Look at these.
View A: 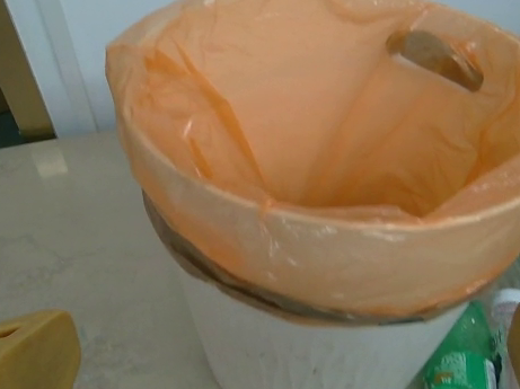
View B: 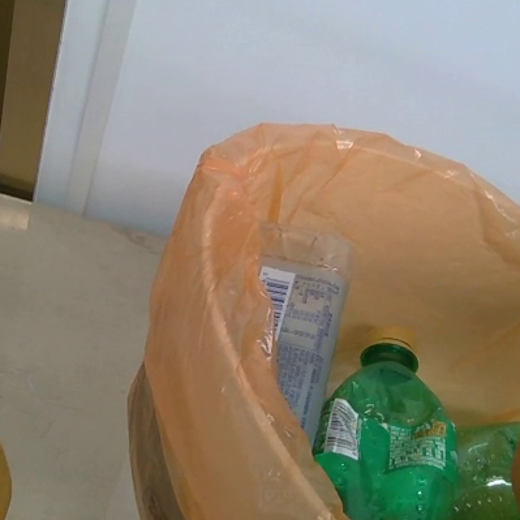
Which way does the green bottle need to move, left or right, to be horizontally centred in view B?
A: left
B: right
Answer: A: left
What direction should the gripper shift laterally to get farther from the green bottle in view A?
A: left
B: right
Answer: A: left
